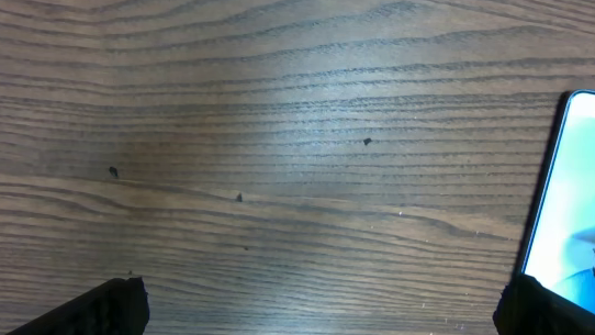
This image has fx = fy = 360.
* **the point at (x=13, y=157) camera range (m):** 0.189
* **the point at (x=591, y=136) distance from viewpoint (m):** 0.215
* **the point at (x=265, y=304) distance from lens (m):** 0.214
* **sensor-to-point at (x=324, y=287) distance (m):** 0.217
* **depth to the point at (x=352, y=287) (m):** 0.219
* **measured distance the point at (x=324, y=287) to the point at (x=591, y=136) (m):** 0.192
